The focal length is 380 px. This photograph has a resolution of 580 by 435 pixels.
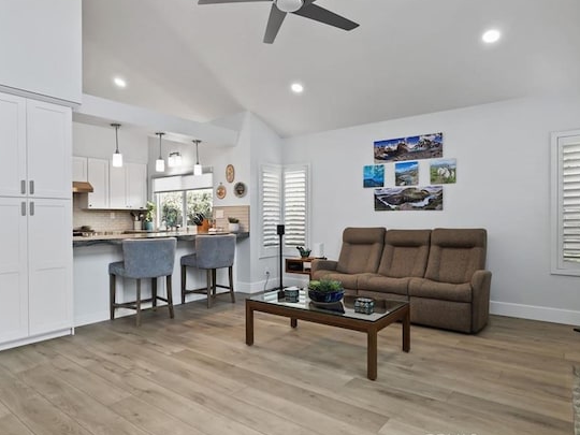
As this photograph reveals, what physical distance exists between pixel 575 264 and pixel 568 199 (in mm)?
732

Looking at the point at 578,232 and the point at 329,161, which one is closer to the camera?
the point at 578,232

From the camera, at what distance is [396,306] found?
133 inches

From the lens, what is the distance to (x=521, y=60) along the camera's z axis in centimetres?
410

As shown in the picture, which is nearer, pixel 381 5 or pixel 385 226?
pixel 381 5

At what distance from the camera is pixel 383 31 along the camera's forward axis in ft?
13.5

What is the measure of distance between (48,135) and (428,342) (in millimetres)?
4172

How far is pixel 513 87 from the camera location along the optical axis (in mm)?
4506

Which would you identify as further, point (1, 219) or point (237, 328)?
point (237, 328)

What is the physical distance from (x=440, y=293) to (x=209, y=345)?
242 centimetres

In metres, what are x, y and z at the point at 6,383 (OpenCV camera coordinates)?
(-2.05, 1.21, 2.74)

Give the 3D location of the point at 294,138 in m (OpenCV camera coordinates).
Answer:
(0.08, -1.36, 6.59)

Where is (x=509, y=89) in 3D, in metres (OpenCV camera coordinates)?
(2.57, -1.50, 4.55)

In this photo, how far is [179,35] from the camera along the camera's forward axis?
185 inches

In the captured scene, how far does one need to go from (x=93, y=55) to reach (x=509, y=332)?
6.17 meters

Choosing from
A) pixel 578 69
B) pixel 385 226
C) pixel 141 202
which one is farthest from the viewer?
pixel 141 202

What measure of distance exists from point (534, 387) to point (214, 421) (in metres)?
2.22

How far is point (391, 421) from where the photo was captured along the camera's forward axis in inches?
89.2

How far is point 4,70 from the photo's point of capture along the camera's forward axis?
3.33 meters

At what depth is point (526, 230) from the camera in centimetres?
459

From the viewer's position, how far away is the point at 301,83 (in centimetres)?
520

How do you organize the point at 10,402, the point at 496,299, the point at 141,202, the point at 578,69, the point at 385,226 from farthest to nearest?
1. the point at 141,202
2. the point at 385,226
3. the point at 496,299
4. the point at 578,69
5. the point at 10,402

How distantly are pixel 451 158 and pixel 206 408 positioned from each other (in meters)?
4.28
